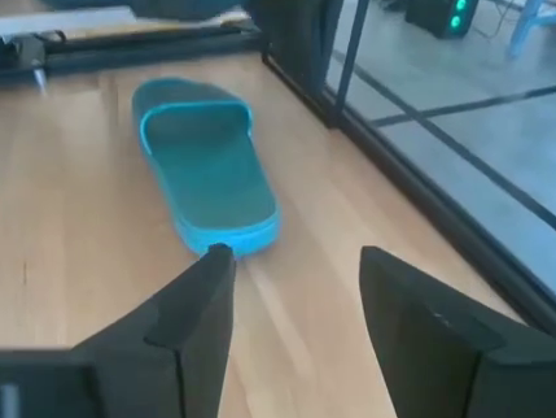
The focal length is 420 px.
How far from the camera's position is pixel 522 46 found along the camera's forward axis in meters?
2.950

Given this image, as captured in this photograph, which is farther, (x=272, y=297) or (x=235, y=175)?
(x=235, y=175)

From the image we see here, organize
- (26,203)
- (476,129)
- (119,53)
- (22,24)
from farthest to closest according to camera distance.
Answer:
(476,129) > (119,53) > (26,203) > (22,24)

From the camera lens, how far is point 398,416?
8.7 cm

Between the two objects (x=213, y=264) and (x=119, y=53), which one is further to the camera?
(x=119, y=53)

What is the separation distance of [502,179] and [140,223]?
5.944 ft

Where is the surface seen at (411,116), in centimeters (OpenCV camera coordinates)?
(68.1, -47.5, 217.6)

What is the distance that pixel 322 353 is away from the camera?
267 mm

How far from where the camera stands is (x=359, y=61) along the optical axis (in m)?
2.638

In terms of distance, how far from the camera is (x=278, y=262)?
1.049 ft

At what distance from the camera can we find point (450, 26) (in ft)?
9.653

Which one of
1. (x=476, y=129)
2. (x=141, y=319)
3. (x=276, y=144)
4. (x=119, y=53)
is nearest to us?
(x=141, y=319)

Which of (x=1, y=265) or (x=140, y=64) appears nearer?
(x=1, y=265)

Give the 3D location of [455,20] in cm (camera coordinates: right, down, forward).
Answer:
(122.5, -130.4, 292.6)

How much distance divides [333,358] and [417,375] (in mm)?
198

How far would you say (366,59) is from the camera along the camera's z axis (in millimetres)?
2678

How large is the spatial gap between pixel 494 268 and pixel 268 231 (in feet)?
0.545

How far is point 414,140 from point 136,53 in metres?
1.657

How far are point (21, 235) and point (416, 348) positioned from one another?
0.336 m

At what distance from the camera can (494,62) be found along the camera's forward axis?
272.6cm

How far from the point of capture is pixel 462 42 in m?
2.974

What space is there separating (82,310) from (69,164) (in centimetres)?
17.5

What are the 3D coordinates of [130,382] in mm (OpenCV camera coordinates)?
(-15, 17, 41)
